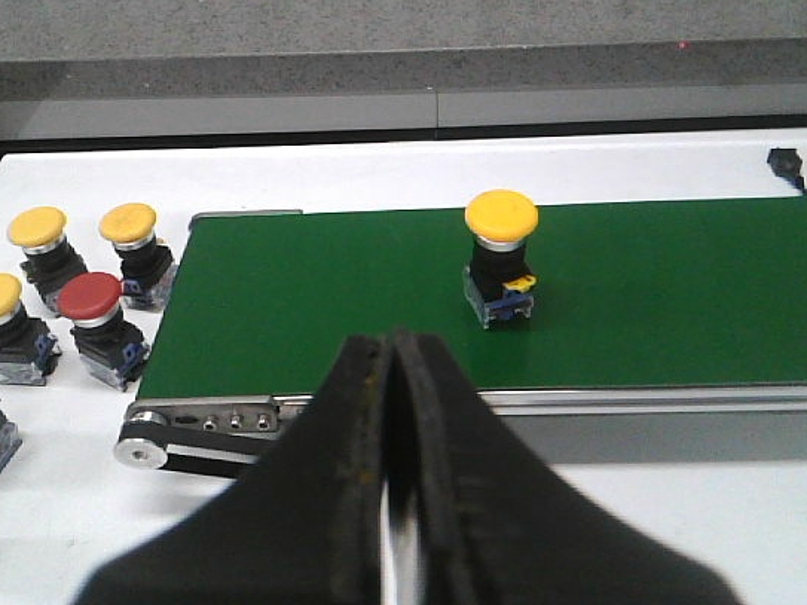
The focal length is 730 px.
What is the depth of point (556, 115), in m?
0.667
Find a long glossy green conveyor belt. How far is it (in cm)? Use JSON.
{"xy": [731, 292], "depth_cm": 42.9}
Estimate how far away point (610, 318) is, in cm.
41.9
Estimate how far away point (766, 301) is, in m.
0.423
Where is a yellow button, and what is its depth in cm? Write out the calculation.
Pixel: (500, 214)
Edges: (465, 215), (537, 215)
Apparent span = 537 − 465 = 72 px
True span ≈ 3.8 cm
Distance = focal length × true span / apparent span = 730 × 3.8 / 72 = 38.5 cm
